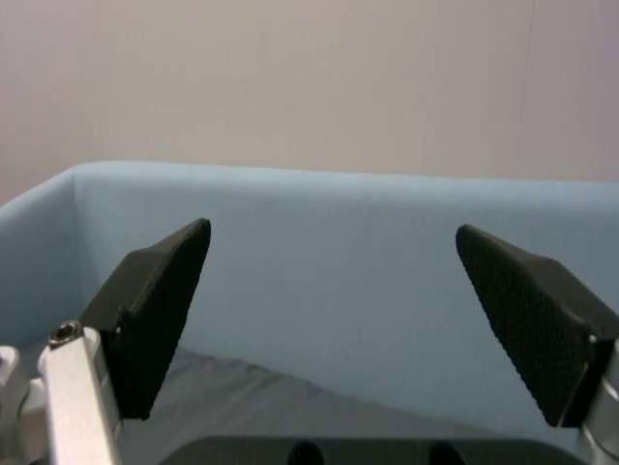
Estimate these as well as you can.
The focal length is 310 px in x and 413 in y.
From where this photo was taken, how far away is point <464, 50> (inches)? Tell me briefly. The camera is separated from point <464, 50> by 25.1 in.
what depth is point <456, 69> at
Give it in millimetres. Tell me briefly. Measured from the camera, point <456, 69> is 649 mm away.
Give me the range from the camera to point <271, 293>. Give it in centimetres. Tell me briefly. The camera is separated from point <271, 293> by 77.1 cm.
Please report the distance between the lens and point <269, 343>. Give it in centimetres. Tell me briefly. The camera is separated from point <269, 343> by 79.5 cm.
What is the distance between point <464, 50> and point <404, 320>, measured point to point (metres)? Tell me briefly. The distance of point <464, 50> from point <404, 320> is about 0.437 m.
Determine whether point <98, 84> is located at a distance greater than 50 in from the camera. No.
